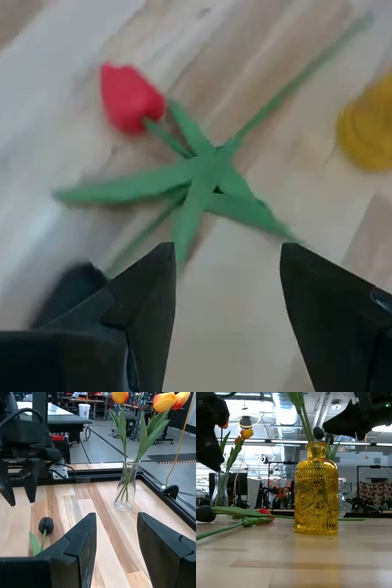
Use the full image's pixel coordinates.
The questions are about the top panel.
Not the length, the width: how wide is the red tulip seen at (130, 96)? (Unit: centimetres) The estimated width of the red tulip seen at (130, 96) is 3.8 cm.
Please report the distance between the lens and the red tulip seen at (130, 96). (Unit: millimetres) Measured from the camera, the red tulip seen at (130, 96) is 204 mm away.
